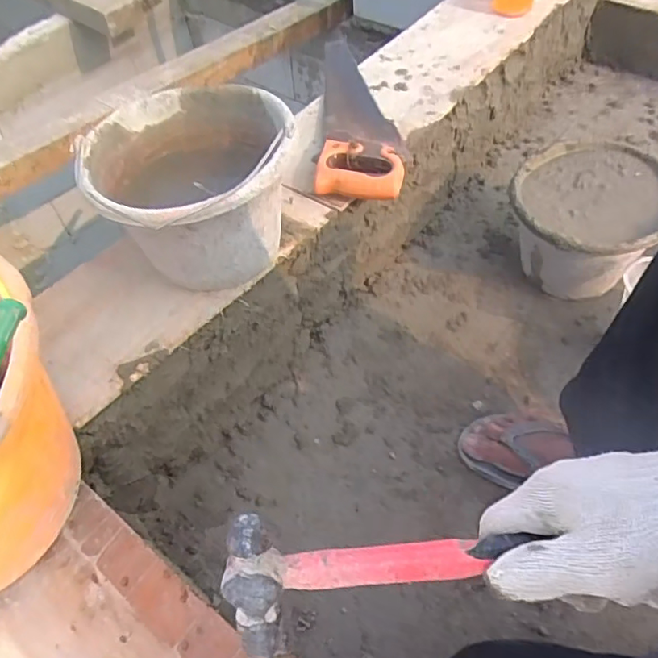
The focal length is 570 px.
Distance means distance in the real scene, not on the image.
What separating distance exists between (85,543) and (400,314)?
589 millimetres

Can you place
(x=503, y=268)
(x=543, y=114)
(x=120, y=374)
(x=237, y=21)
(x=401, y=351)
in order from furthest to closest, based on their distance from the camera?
(x=237, y=21), (x=543, y=114), (x=503, y=268), (x=401, y=351), (x=120, y=374)

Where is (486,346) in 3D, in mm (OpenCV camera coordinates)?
(246, 27, 892)

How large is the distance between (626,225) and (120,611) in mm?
792

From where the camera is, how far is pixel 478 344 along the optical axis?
0.897 metres

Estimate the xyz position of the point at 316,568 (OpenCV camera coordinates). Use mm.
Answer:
(-8, 147, 352)

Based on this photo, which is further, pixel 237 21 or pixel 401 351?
pixel 237 21

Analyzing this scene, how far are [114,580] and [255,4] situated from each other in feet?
5.639

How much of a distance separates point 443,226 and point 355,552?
788 millimetres

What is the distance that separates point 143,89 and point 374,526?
46.29 inches

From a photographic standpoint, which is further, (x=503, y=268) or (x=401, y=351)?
(x=503, y=268)

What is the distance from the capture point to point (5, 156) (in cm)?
125.9

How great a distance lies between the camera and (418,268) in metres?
0.987

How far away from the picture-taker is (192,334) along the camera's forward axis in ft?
2.136

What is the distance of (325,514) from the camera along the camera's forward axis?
2.391ft

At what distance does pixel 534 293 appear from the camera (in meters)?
0.961

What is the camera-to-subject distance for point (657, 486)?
0.303 metres

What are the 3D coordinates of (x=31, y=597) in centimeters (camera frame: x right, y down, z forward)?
(-25.9, 23.3, 49.7)

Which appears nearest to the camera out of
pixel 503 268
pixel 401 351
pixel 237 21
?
pixel 401 351

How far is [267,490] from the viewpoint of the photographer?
75.0 cm

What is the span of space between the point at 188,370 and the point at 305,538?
0.257 metres

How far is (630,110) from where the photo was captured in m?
1.232

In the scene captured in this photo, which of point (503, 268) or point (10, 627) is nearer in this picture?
point (10, 627)
